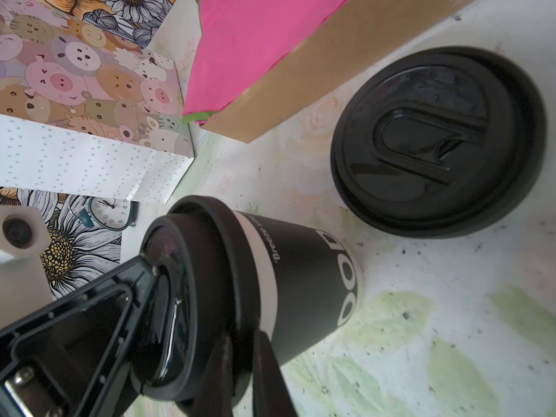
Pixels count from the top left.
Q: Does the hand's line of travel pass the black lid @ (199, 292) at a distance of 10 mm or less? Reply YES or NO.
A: NO
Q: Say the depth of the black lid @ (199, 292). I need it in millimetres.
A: The depth is 92 mm.
